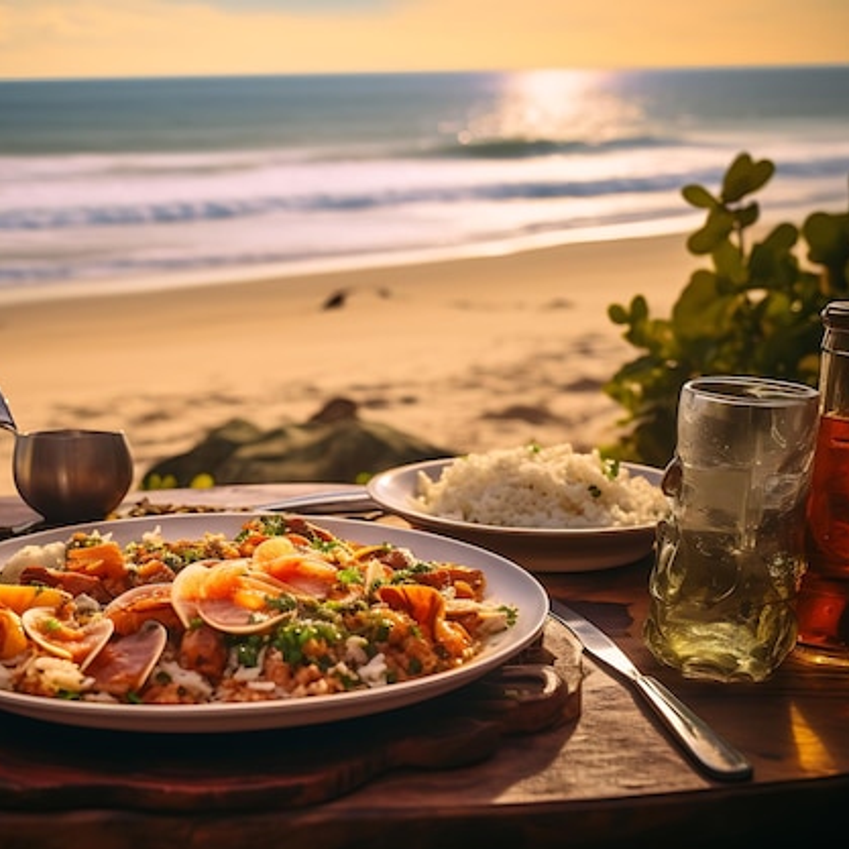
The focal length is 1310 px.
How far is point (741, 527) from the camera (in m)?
0.611
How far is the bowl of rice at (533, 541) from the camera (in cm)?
84.0
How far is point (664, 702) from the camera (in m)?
0.572
